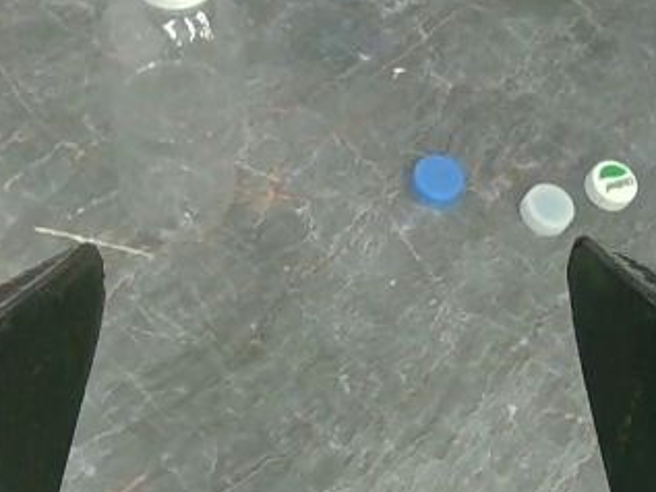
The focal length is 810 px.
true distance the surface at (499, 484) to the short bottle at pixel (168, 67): 277mm.
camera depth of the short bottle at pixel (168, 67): 325mm.
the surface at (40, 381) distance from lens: 121mm.
